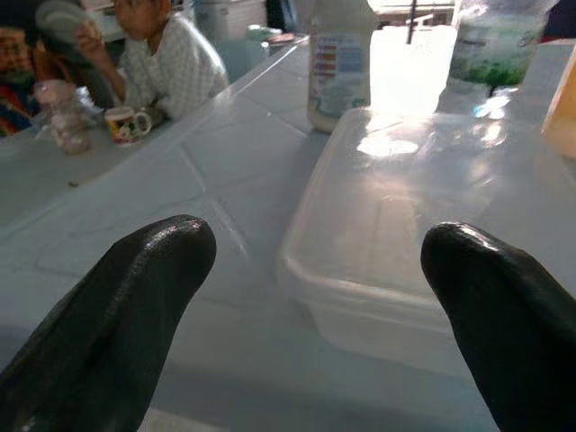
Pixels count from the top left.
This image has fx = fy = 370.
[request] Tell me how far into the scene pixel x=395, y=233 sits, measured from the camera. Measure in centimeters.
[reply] About 20.9 cm.
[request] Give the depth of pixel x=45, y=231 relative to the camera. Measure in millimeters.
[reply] About 219 mm.
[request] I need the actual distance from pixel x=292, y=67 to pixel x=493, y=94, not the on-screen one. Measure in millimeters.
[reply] About 363 mm.
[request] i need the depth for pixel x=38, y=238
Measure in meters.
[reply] About 0.213 m.
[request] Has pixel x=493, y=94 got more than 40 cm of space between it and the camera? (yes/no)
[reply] No.
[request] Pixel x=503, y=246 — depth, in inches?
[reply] About 3.1 in.
